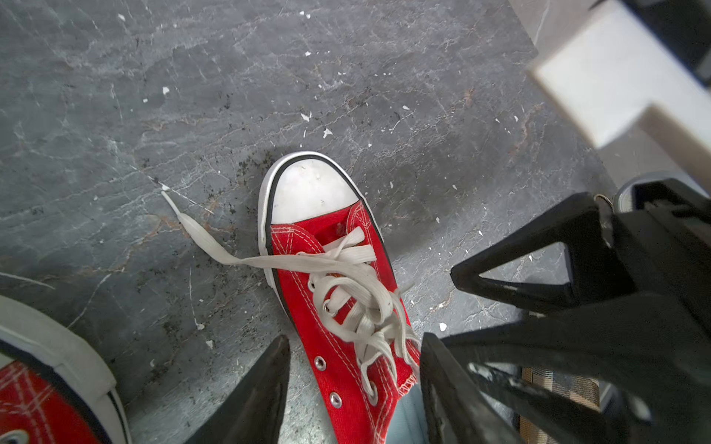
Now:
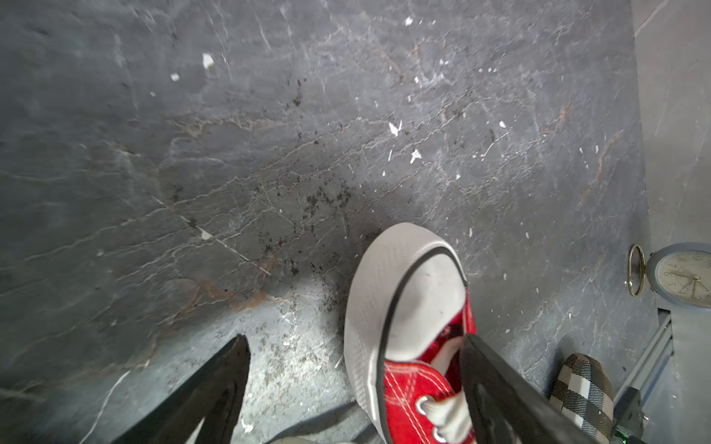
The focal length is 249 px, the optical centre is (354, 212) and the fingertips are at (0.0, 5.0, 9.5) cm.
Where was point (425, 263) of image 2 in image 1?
[300, 161]
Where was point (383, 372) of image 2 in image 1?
[270, 235]
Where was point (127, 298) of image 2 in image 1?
[111, 226]
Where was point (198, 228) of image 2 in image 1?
[160, 183]
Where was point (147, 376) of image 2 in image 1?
[123, 278]
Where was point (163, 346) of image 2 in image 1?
[134, 258]
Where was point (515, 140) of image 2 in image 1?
[422, 117]
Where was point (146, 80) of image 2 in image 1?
[128, 103]
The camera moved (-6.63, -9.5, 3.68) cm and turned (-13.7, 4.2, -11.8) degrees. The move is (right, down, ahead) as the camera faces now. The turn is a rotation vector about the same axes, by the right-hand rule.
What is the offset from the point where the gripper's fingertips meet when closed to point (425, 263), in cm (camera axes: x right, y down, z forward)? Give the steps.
In image 1: (300, 161)
Lens distortion: small
With the camera's turn undone = (300, 161) rotated by (13.7, -4.2, 11.8) degrees = (294, 80)
Parallax in y = 80 - 263 = -183 px
Pixels from centre = 80 - 212 = -132 px
Depth = (focal length * move down - pixels from centre * move ahead) / parallax = (249 * (-9.5) - (-132) * 3.68) / (-183) = (-2365.5 - (-485.76)) / (-183) = -1879.74 / (-183) = 10.3 cm
Right of the camera = (x - centre x) * depth / focal length = (425 - 354) * 10.3 / 249 = 2.9 cm
Down from the camera = (y - centre y) * depth / focal length = (263 - 212) * 10.3 / 249 = 2.1 cm
Offset = (right, down, depth) - fingertips = (2.9, 2.1, 10.3) - (0.0, 5.0, 9.5) = (2.9, -2.9, 0.8) cm
Between the fingers? no
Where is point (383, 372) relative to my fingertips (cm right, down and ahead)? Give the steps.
In image 1: (270, 235)
Lens distortion: small
With the camera's turn undone = (270, 235) rotated by (13.7, -4.2, 11.8) degrees = (251, 155)
Parallax in y = 155 - 372 = -217 px
Pixels from centre = 155 - 212 = -57 px
Depth = (focal length * move down - pixels from centre * move ahead) / parallax = (249 * (-9.5) - (-57) * 3.68) / (-217) = (-2365.5 - (-209.76)) / (-217) = -2155.74 / (-217) = 9.9 cm
Right of the camera ~ 1.2 cm
Down from the camera ~ 6.0 cm
Offset = (right, down, depth) - fingertips = (1.2, 6.0, 9.9) - (0.0, 5.0, 9.5) = (1.2, 1.0, 0.4) cm
Between the fingers? maybe
